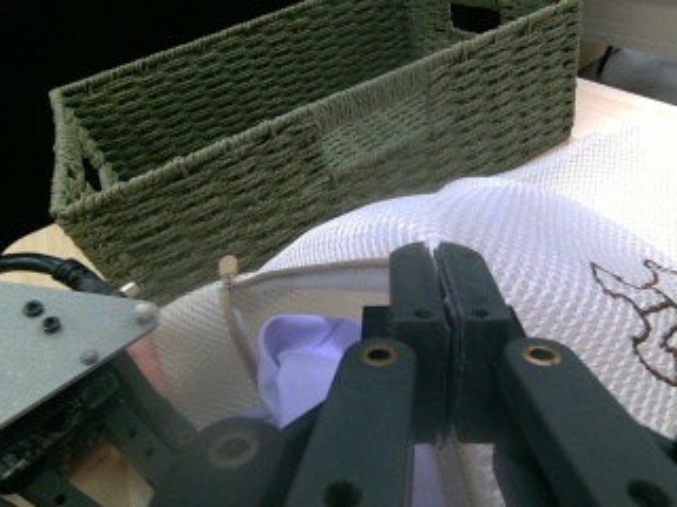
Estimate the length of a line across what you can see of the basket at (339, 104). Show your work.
Physical size ≈ 37.2 cm
Edges: (53, 216), (578, 32)
Size in the image = √((578 - 53)² + (216 - 32)²) = 556 px
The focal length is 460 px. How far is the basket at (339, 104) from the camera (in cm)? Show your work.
Distance = focal length × physical size / size in the image = 460 × 37.2 / 556 = 30.8 cm
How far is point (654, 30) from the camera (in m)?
1.317
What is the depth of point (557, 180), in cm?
35.8
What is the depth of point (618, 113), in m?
0.420
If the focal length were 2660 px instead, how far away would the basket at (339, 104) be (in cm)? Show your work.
Distance = focal length × physical size / size in the image = 2660 × 37.2 / 556 = 178.0 cm
